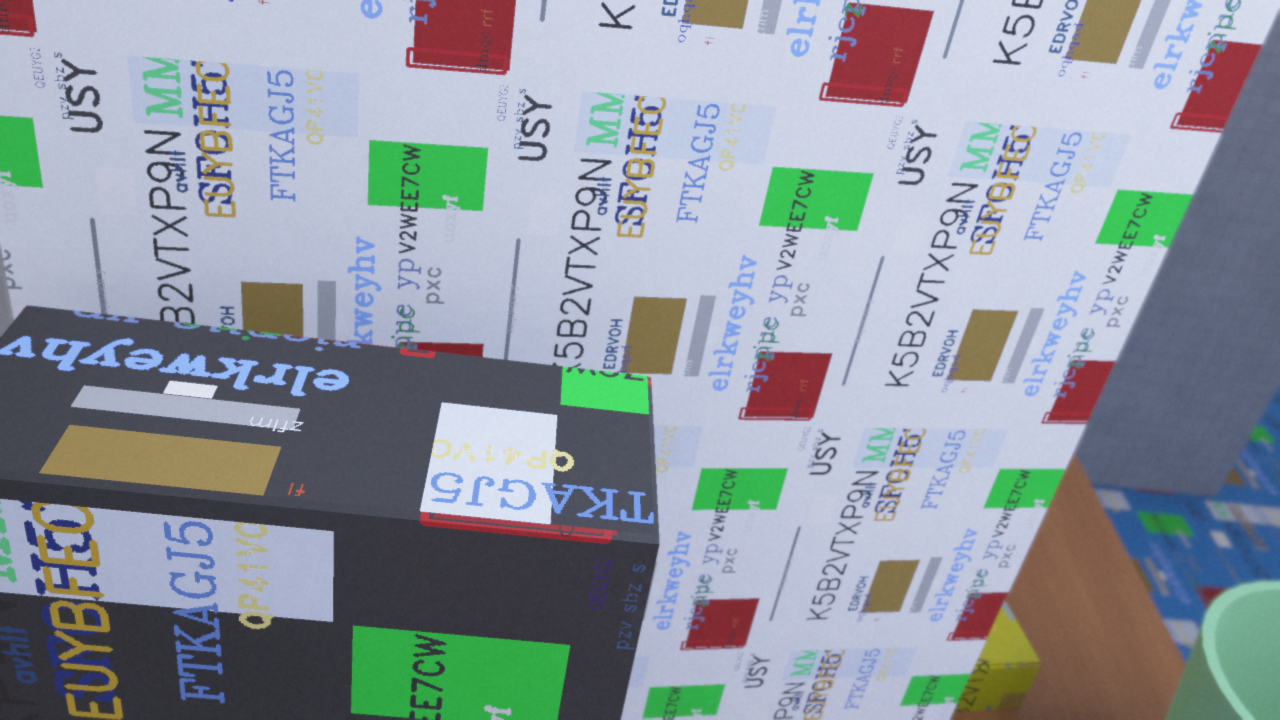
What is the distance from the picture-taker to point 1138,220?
205mm

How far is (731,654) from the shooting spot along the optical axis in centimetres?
25.3

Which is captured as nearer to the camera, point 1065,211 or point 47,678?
point 47,678

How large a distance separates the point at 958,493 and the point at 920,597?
30mm

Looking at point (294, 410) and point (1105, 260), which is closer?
point (294, 410)

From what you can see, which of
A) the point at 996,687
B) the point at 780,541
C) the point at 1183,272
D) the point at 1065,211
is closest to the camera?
the point at 1065,211

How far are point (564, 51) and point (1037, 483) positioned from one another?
0.447 ft

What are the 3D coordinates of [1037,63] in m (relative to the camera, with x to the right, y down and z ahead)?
(0.063, -0.047, 0.183)

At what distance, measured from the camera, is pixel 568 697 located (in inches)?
6.29

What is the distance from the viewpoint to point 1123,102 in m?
0.19

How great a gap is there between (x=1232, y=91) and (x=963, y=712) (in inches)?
9.74

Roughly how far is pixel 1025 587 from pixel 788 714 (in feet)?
0.66

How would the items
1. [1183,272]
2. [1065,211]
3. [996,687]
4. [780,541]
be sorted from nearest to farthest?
[1065,211] → [780,541] → [996,687] → [1183,272]

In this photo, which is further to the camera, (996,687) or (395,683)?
(996,687)

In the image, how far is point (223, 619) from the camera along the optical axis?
0.492ft

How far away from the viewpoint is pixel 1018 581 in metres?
0.44

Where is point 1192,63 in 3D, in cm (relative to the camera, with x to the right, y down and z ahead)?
(8.9, -4.8, 18.8)

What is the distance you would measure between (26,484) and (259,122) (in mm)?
60

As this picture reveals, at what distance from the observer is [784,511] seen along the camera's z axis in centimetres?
23.1

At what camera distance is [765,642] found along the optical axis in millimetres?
253

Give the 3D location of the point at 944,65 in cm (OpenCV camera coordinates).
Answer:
(4.7, -4.6, 18.0)

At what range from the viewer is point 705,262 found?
0.635ft

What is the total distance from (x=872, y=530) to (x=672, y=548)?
0.04m
